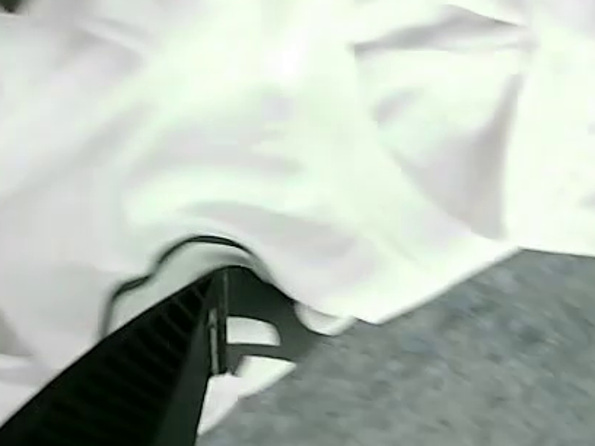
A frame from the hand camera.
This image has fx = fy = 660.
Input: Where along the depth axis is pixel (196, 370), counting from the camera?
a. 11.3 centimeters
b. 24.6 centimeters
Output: a
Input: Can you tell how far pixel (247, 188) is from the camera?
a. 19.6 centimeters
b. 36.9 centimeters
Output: a
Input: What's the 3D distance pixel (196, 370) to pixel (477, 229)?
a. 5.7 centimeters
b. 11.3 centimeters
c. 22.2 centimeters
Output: b
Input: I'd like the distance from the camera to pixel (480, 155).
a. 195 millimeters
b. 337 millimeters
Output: a
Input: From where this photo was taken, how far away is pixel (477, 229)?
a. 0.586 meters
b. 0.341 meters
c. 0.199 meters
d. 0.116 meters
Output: c
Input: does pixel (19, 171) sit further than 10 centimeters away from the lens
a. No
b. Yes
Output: b
